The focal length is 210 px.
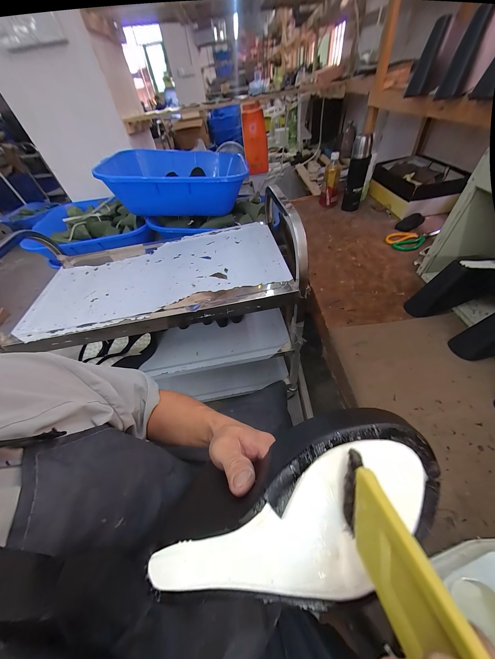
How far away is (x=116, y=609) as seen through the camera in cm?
16.9

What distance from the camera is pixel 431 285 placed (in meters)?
0.472

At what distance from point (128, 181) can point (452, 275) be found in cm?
103.7

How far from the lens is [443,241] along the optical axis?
51.1 cm

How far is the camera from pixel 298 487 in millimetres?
128

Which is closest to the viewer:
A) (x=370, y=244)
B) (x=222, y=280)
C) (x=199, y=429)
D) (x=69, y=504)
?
(x=69, y=504)

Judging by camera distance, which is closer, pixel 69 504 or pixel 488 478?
pixel 69 504

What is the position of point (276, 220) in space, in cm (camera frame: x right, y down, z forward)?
(12.5, -47.2, 91.0)

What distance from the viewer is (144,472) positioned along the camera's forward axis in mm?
236

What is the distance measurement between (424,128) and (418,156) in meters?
0.101

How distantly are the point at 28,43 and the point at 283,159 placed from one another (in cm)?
134.2

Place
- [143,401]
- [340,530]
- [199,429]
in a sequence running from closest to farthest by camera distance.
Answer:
[340,530], [199,429], [143,401]

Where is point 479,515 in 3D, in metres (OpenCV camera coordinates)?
(0.309, 0.248, 0.281)

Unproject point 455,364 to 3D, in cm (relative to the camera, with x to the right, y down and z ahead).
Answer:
(40.8, 6.8, 41.4)

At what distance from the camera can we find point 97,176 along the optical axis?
793 mm

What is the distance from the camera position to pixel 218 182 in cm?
78.9

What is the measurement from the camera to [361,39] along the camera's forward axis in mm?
1083

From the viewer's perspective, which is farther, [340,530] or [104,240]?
[104,240]

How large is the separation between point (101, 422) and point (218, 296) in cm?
41.6

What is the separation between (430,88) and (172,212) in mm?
903

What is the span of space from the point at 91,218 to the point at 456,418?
59.34 inches

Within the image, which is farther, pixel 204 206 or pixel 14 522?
pixel 204 206

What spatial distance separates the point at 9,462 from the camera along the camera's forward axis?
0.516 feet
